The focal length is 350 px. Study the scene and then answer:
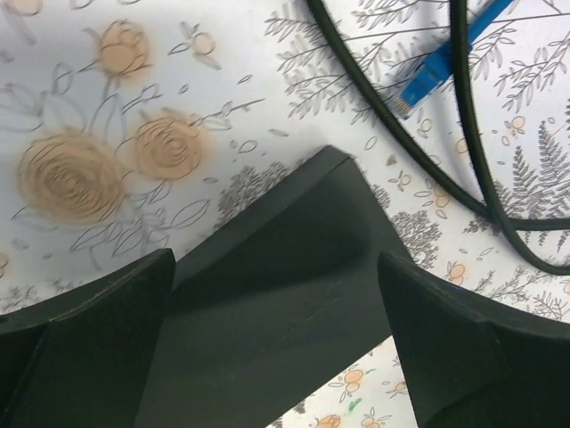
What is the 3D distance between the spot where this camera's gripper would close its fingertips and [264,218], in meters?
0.018

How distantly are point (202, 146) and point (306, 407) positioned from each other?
0.594ft

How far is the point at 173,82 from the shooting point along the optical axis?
13.7 cm

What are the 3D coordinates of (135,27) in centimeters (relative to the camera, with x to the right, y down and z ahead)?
(-5.2, -7.0, 12.7)

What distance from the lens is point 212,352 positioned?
160 mm

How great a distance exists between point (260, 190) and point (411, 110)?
77 mm

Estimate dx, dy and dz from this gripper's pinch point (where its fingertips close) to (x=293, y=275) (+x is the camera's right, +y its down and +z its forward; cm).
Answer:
(0.8, 0.8, 0.6)

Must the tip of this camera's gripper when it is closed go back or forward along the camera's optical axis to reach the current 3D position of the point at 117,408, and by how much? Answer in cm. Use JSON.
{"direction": "back", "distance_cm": 5.0}

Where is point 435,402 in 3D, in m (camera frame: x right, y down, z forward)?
(0.044, 0.051, 0.095)

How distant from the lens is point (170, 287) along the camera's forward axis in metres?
0.147

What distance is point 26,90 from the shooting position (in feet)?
0.416

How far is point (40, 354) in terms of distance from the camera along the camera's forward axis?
0.067 metres

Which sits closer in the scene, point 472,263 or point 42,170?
point 42,170

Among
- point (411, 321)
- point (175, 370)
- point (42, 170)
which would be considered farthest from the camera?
point (175, 370)

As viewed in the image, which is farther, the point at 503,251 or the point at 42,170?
the point at 503,251

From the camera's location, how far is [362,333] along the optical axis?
0.179 metres

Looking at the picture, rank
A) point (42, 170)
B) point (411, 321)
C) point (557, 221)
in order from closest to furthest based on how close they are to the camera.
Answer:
point (411, 321)
point (42, 170)
point (557, 221)

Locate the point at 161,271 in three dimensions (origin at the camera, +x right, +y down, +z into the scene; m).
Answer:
(-0.046, 0.021, 0.136)

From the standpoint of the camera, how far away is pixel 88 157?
0.140 m

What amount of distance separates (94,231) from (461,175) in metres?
0.185

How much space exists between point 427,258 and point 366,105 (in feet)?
0.324

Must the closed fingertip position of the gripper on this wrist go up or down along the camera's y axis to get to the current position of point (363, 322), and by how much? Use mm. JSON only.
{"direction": "down", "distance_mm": 35}

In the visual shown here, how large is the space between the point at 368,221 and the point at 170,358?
108 mm

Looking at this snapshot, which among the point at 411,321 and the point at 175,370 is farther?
the point at 175,370

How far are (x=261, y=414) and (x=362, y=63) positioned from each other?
180mm

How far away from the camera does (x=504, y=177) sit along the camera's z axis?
0.641 feet

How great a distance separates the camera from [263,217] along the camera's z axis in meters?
0.149
